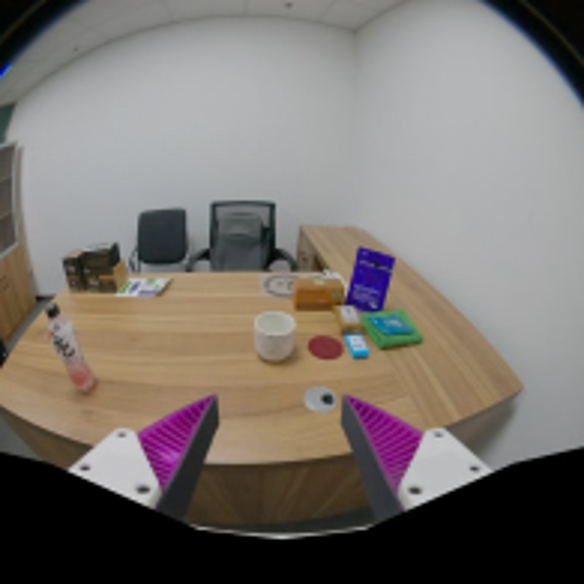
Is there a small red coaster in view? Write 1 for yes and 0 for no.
1
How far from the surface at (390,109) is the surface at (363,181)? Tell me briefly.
Roughly 59.7 cm.
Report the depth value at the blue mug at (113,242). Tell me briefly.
I can't spot any blue mug.
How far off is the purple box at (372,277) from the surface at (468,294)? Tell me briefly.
48.3 cm
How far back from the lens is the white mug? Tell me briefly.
53.9 cm from the camera.
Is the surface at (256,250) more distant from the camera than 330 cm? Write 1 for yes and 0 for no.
0
